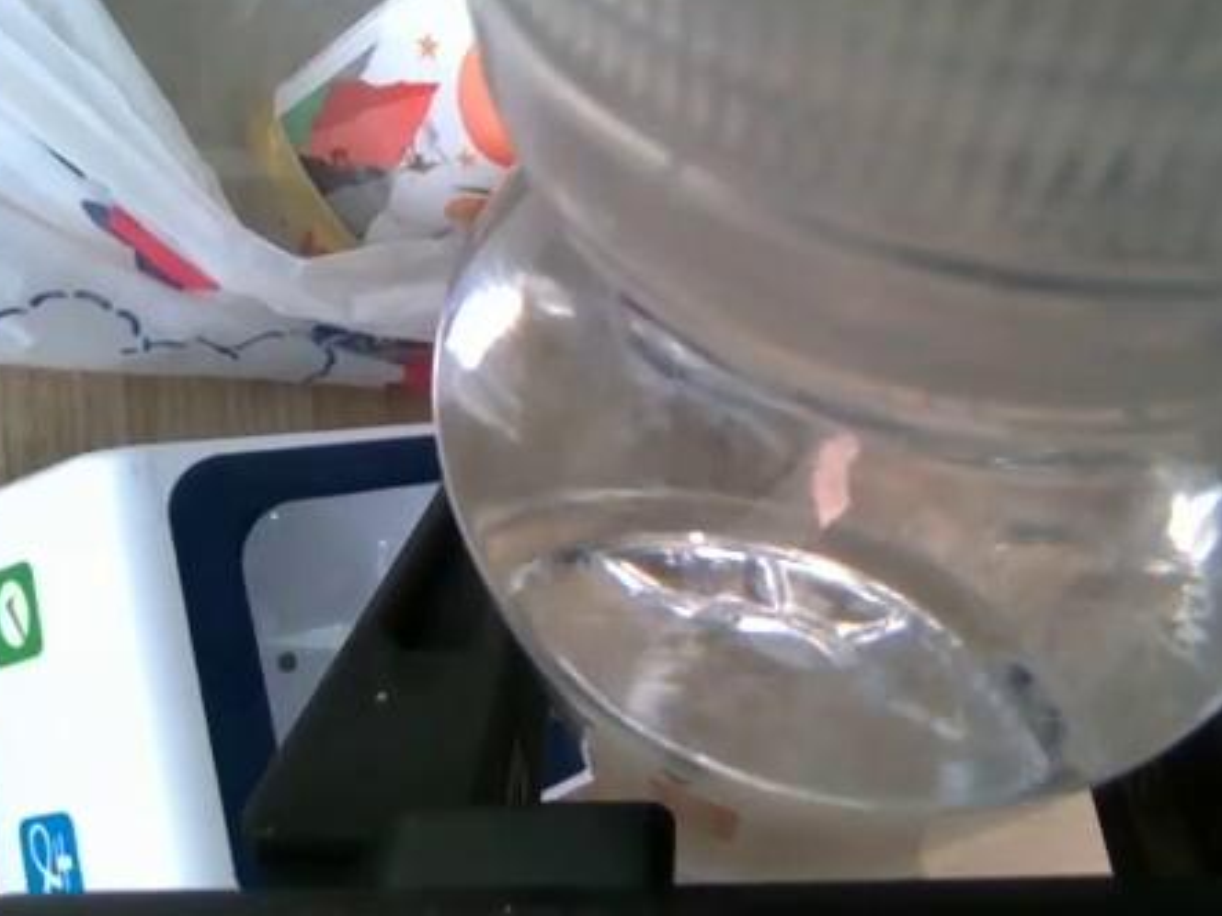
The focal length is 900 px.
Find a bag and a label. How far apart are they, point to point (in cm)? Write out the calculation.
Bag: at (42, 244), depth ≈ 16.3 cm
Label: at (12, 611), depth ≈ 15.5 cm
Difference in the image plane ≈ 6.6 cm
Depth difference = 16.3 - 15.5 = 0.8 cm
Distance = √(difference in the image plane² + depth difference²) = √(6.6² + 0.8²) = 6.6 cm
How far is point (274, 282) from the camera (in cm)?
18.0
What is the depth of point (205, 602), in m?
0.154
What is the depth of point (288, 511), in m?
0.170
